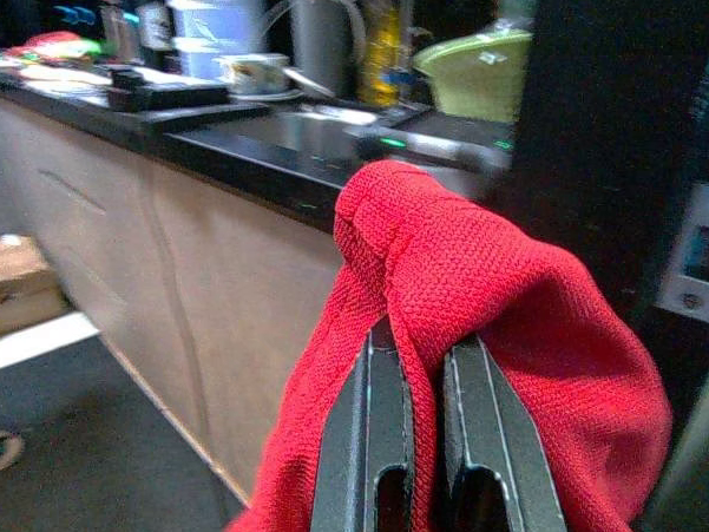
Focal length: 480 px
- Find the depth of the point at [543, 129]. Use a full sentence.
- The depth of the point at [543, 129] is 9 in.
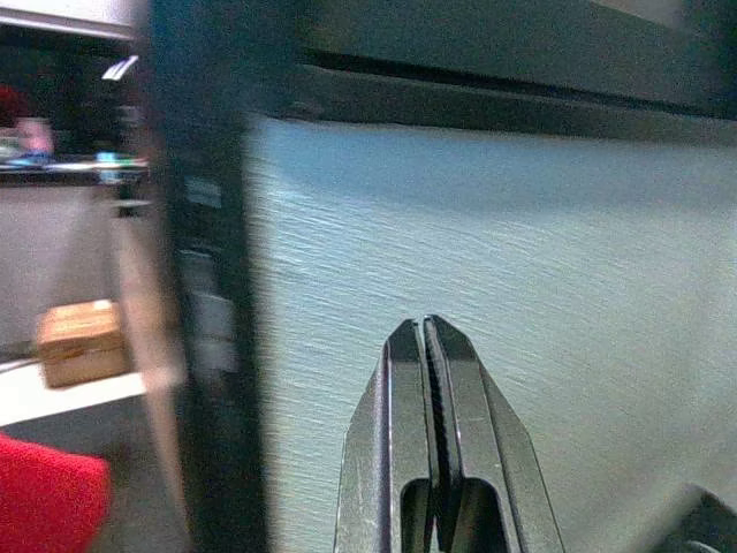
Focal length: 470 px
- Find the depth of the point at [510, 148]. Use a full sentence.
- The depth of the point at [510, 148] is 12 in.
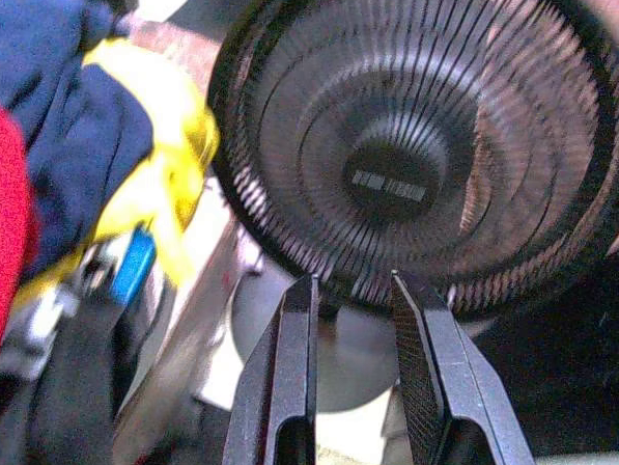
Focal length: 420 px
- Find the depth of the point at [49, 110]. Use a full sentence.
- The depth of the point at [49, 110] is 7 in.
